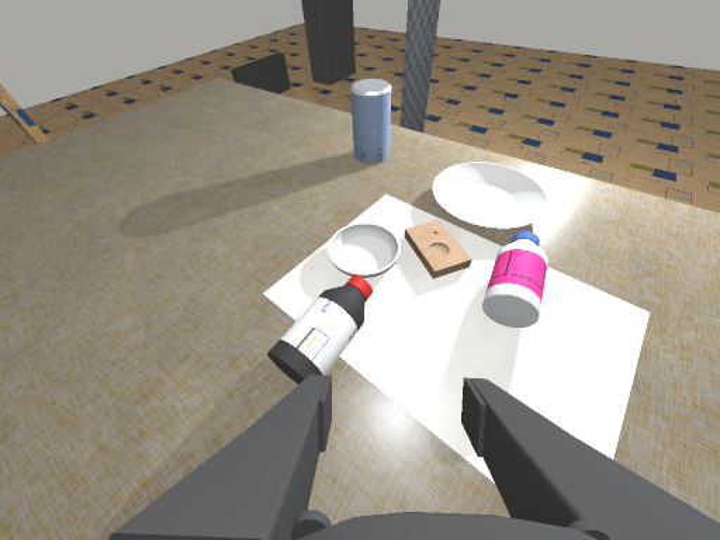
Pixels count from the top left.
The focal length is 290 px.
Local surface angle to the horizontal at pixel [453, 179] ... 31°
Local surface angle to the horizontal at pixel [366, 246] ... 0°
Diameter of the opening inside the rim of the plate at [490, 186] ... 16.2 cm
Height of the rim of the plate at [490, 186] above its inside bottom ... 2.0 cm
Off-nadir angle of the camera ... 40°
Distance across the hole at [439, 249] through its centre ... 2.6 cm
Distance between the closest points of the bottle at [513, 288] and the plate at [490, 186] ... 2.2 cm
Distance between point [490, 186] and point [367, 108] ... 23.5 cm
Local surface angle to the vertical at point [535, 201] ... 58°
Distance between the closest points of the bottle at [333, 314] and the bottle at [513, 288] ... 11.8 cm
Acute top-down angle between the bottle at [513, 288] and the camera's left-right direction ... 62°
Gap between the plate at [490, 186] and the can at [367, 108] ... 11.6 cm
